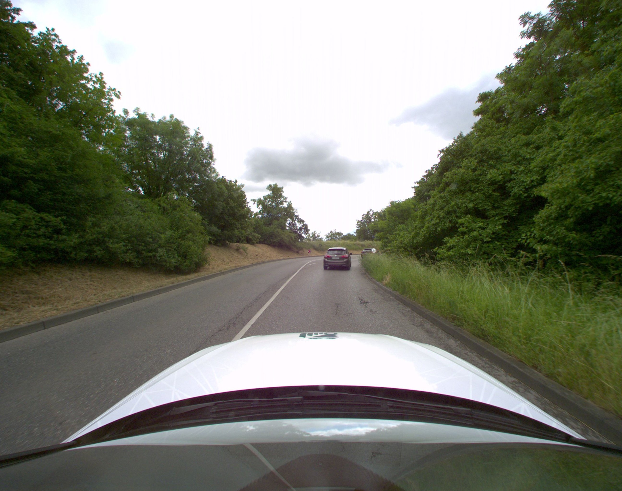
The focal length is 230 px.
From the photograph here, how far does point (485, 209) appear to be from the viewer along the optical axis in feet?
26.1

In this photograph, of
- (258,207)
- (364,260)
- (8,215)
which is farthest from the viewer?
(258,207)

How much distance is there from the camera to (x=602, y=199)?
3906mm

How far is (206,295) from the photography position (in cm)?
710

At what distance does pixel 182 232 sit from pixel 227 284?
4.91 metres

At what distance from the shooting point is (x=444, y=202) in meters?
8.73

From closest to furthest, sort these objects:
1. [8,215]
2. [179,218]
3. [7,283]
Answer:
[8,215] → [7,283] → [179,218]

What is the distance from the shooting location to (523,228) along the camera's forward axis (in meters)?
7.11

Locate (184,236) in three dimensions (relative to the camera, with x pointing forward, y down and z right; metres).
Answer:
(12.44, -0.43, -6.97)

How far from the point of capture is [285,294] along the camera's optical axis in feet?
24.0

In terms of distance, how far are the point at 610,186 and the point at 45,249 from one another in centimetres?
1326

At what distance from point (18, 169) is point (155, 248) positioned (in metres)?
4.83

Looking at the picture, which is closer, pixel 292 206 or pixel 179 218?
pixel 179 218

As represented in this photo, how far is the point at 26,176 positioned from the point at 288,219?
35.9m

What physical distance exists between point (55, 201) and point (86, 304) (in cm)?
354

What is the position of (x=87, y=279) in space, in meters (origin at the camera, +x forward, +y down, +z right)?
(7.30, 1.11, -7.16)

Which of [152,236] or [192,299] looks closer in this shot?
[192,299]

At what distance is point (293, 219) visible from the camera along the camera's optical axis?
41.6m

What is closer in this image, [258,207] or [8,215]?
[8,215]

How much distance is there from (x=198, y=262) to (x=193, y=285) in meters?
4.01

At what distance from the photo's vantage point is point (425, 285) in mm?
5445

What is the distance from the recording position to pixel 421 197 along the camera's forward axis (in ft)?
43.4

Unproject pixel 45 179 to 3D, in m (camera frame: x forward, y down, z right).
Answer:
(6.13, -1.67, -7.11)
